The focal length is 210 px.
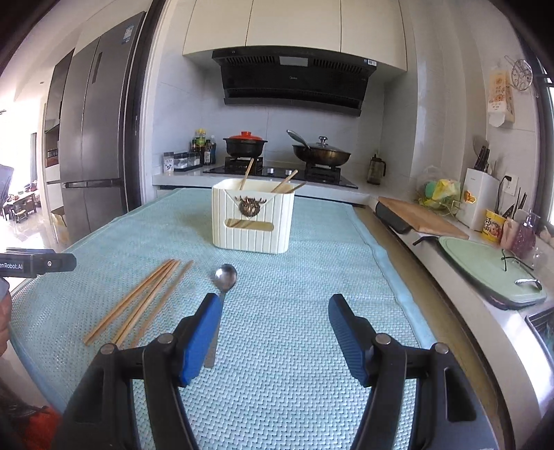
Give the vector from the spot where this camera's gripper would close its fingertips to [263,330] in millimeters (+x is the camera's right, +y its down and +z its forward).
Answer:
(-14, 79, 123)

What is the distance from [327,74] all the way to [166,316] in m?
1.35

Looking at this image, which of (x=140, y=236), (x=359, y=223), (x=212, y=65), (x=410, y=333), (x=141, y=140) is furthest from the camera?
(x=212, y=65)

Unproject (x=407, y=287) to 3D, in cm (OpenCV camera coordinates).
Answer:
(26.2, 9.4, 35.2)

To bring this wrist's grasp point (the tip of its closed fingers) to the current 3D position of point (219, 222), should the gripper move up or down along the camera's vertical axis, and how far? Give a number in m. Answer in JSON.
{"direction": "up", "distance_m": 0.071}

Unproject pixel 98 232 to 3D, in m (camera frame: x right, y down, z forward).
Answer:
(-0.491, -0.021, 0.449)

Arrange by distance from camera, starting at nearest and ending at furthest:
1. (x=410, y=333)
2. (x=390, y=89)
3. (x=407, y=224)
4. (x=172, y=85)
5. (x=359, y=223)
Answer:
(x=410, y=333)
(x=407, y=224)
(x=359, y=223)
(x=172, y=85)
(x=390, y=89)

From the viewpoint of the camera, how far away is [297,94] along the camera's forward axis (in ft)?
3.56

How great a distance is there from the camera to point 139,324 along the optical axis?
8.78 inches

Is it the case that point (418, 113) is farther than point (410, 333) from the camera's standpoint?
Yes

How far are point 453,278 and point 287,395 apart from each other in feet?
1.13

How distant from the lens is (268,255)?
1.409 feet

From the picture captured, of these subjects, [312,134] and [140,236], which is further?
[312,134]

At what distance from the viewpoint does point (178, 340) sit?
7.3cm

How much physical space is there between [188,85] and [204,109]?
0.28 metres

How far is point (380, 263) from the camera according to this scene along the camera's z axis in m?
0.43

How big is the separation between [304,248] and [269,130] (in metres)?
1.13

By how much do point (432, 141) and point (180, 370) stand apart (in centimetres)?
119.7

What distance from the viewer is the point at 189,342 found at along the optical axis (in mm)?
74

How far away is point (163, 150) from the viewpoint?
3.171ft

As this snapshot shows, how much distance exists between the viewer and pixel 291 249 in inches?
18.18

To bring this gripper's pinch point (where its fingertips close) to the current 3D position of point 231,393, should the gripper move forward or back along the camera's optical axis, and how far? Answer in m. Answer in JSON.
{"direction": "forward", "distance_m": 0.038}

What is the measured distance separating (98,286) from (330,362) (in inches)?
14.89

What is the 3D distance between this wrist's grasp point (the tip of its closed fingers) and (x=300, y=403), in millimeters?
131

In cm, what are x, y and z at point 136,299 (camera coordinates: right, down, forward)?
(-20.6, 9.0, 26.4)

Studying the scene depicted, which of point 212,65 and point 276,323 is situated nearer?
point 276,323

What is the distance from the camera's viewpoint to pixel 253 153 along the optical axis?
1101 mm
